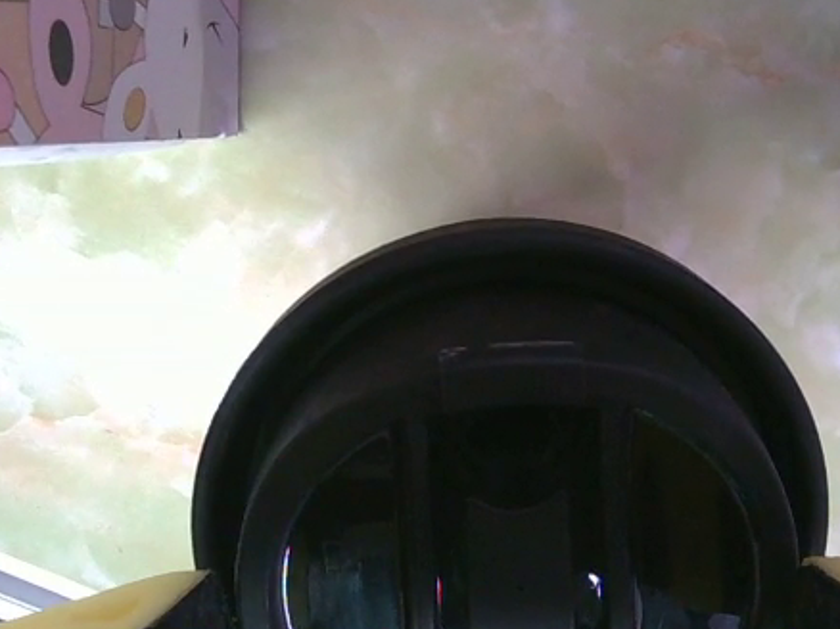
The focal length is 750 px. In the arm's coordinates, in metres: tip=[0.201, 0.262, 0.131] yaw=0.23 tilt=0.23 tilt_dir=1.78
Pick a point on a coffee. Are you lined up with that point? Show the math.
Coffee: pixel (509, 422)
Spot straight below the gripper: (508, 590)
Offset right in the picture ~ 0.000 m
Offset up in the picture ~ 0.023 m
Picture right, in the arm's axes = (cos(yaw), sin(yaw)) = (cos(0.23), sin(0.23)) = (0.974, 0.228)
Picture up, in the arm's axes = (-sin(yaw), cos(yaw)) = (-0.228, 0.974)
Move = offset right * picture right + offset up * picture up = 0.000 * (0.974, 0.228) + 0.023 * (-0.228, 0.974) = (-0.005, 0.022) m
Goal = tip + move = (0.201, 0.262) + (-0.005, 0.022) = (0.196, 0.284) m
Distance to move = sqrt((-0.005)**2 + 0.022**2) = 0.023 m
Lined up (within 0.02 m)? 0.023 >= 0.02, so no
